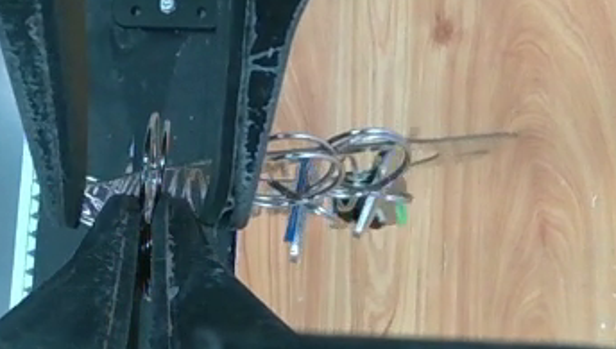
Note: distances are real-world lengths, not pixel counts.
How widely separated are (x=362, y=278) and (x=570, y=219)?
11.9 centimetres

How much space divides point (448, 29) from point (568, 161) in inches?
3.94

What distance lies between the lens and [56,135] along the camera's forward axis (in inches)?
4.25

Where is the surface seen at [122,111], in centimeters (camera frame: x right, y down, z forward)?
(-11.2, -3.8, 45.2)

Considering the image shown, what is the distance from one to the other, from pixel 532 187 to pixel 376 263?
98 mm

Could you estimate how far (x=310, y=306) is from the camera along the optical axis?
0.455 metres

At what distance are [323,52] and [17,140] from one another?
0.193m

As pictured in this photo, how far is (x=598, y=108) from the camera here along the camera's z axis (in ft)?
1.565

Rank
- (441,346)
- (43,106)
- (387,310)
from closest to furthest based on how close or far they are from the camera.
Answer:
1. (441,346)
2. (43,106)
3. (387,310)

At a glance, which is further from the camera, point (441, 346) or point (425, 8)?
point (425, 8)

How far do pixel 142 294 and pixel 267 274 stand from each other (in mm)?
360

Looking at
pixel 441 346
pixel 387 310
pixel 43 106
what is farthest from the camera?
pixel 387 310

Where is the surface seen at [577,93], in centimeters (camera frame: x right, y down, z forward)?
(15.0, -4.7, 47.7)

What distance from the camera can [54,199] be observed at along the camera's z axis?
0.116 metres

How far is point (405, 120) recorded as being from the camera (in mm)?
469

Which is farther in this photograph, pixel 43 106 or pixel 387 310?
pixel 387 310

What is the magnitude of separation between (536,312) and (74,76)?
1.301ft

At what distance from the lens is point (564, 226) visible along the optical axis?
0.470 meters

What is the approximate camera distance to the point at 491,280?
1.522 ft

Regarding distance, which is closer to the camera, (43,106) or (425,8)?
(43,106)

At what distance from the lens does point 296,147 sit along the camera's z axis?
0.459 m

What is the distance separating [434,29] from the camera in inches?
18.67

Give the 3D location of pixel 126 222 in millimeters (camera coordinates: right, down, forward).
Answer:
(-30, 8, 123)
